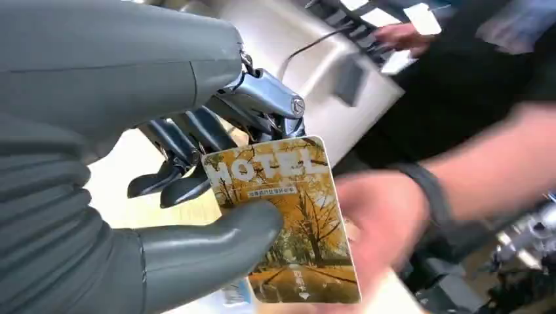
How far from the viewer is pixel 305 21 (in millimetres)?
494

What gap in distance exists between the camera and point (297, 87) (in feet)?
1.588

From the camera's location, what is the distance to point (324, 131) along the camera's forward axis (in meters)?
0.533
